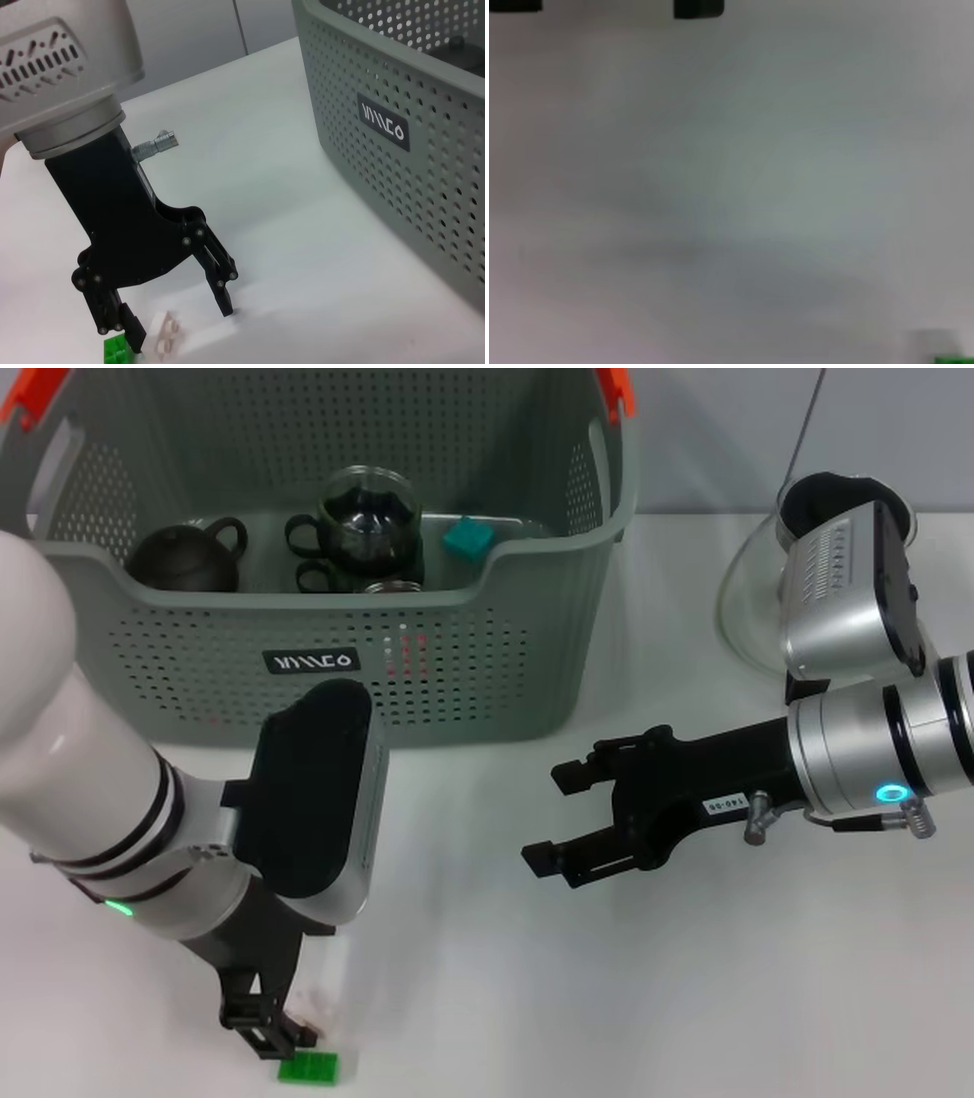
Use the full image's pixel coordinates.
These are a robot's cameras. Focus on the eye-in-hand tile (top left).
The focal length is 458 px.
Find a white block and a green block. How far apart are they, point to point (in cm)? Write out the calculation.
White block: at (167, 332), depth ~ 32.7 cm
Green block: at (117, 351), depth ~ 32.0 cm
Difference in the image plane ~ 3.5 cm
Depth difference = 32.7 - 32.0 = 0.7 cm
Straight-line distance = sqrt(difference in the image plane**2 + depth difference**2) = sqrt(3.5**2 + 0.7**2) = 3.6 cm
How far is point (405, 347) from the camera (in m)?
0.28
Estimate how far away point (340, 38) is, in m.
0.31
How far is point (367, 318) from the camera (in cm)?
30.6
